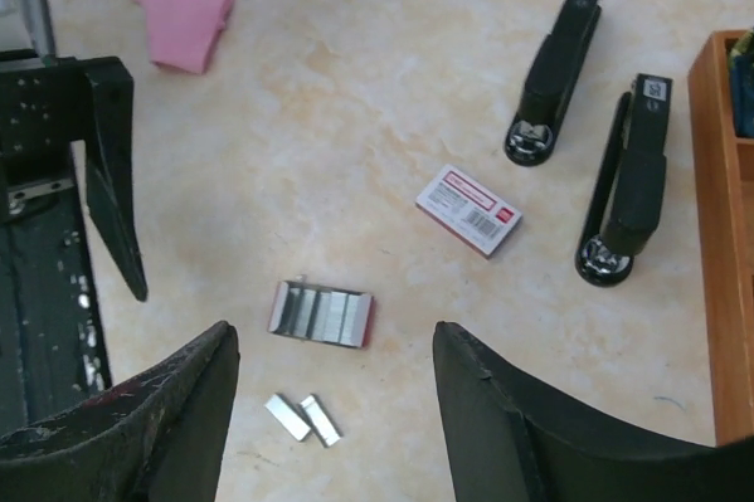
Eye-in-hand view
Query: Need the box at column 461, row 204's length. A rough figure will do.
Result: roughly 3 inches
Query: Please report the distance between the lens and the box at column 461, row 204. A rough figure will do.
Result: roughly 16 inches
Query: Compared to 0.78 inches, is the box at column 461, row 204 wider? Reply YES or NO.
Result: YES
